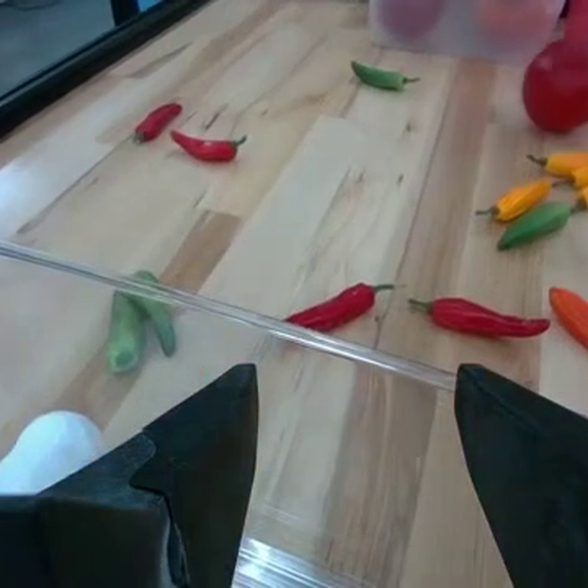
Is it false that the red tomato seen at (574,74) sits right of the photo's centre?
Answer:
No
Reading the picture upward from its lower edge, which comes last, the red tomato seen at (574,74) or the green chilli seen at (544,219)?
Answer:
The red tomato
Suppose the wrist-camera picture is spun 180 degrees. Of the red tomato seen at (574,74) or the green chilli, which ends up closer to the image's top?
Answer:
The green chilli
